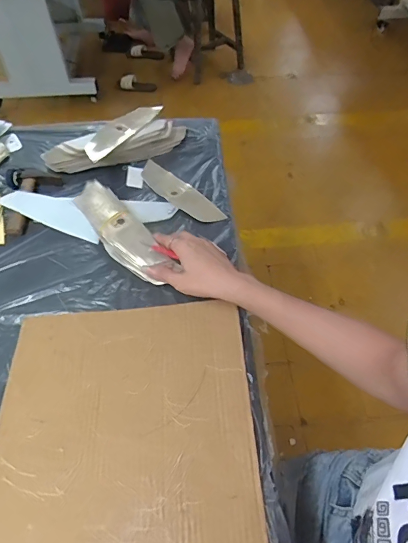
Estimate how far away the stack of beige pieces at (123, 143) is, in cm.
72.4
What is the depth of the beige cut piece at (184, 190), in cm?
68.2
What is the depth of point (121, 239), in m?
0.576
